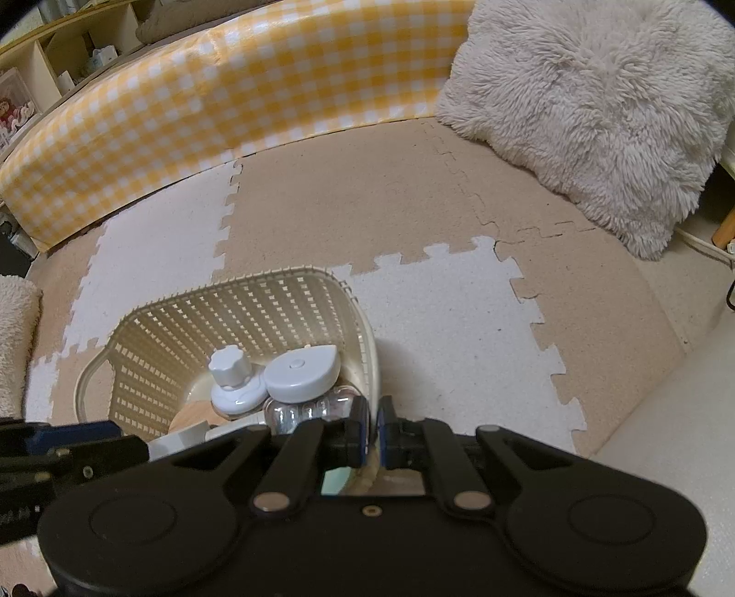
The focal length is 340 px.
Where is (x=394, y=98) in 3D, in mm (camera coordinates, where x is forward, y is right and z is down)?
(441, 29, -334)

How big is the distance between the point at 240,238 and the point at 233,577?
383 millimetres

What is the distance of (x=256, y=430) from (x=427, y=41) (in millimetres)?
497

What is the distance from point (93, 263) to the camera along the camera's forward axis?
0.414 m

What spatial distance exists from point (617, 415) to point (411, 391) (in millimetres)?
169

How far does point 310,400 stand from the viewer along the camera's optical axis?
22.4 cm

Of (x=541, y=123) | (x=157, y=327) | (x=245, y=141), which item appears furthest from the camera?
(x=245, y=141)

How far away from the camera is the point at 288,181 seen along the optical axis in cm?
41.3

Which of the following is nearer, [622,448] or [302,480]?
[302,480]

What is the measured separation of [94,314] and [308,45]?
455 mm

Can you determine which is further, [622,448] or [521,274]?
[521,274]

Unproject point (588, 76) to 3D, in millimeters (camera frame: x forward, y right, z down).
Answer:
(212, 199, -227)

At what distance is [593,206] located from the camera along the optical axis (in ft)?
0.966

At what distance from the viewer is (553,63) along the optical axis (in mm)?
233

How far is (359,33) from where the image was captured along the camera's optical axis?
32.5 centimetres

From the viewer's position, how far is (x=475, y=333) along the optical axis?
0.876 feet

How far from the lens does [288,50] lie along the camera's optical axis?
32.8 cm

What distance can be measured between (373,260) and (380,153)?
191 mm

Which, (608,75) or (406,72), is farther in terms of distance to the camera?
(406,72)

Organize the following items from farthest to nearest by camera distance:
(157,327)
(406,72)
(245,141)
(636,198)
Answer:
(245,141), (406,72), (636,198), (157,327)

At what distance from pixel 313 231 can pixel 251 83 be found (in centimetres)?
24.7

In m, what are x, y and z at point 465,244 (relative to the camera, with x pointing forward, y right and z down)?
(0.316, 0.086, -0.071)

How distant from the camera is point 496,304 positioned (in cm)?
27.8
